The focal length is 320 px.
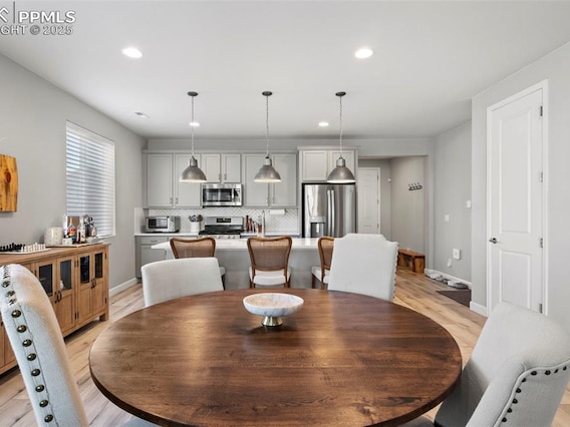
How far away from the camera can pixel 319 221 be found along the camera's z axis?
5.48 metres

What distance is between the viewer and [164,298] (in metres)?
1.69

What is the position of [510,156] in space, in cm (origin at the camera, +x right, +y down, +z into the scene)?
(228, -57, 334)

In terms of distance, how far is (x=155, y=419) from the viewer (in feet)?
2.18

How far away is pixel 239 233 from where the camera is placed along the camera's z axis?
18.8 feet

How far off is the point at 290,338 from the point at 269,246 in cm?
203

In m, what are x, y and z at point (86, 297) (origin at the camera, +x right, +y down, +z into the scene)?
(-1.98, 0.84, 3.09)

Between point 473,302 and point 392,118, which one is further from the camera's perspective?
point 392,118

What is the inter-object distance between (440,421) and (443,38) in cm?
263

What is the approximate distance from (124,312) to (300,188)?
3.28 m

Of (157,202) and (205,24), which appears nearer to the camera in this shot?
(205,24)

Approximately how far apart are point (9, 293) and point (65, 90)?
11.9ft

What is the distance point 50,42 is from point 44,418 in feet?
9.36

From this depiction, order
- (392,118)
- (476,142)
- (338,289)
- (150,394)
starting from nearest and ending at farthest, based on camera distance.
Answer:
(150,394) < (338,289) < (476,142) < (392,118)

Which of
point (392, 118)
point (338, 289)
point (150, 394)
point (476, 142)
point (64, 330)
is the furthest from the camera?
point (392, 118)

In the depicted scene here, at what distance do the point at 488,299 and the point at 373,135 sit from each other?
332 cm

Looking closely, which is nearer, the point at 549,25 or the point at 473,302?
the point at 549,25

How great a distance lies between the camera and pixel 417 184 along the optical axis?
21.6ft

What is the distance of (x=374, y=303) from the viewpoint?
158 centimetres

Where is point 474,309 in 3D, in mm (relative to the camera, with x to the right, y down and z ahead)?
(2266, 1153, 3947)

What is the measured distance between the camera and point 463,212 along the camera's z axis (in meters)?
5.27

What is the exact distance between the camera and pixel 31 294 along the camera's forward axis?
0.73 metres

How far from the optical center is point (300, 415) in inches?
27.1
